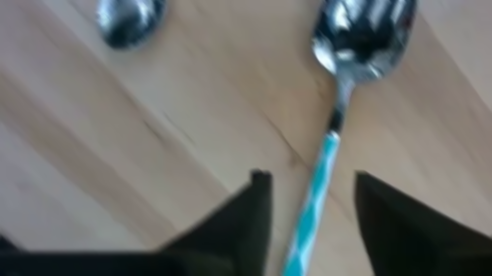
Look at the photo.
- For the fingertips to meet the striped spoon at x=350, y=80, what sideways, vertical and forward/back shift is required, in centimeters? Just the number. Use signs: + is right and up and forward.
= (+1.7, +3.0, +4.7)
